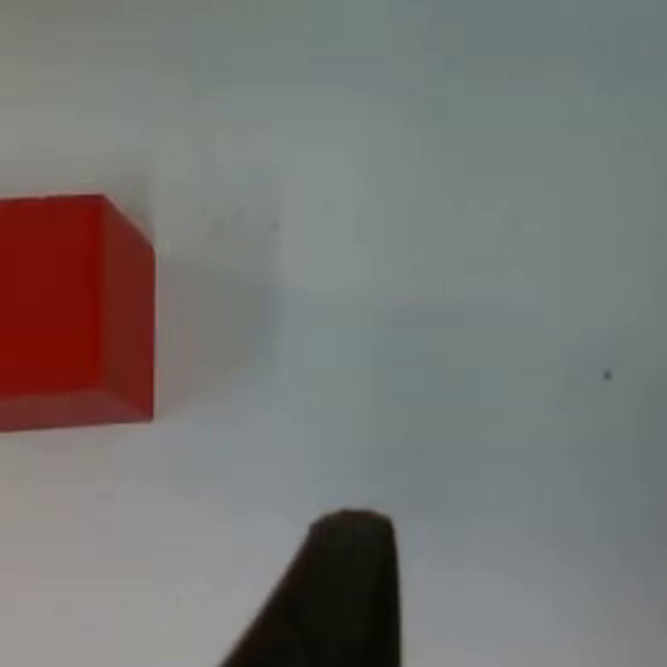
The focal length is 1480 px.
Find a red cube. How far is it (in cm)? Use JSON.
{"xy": [20, 312], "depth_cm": 35.2}
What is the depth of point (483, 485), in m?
0.383
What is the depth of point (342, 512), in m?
0.383
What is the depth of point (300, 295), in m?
0.402
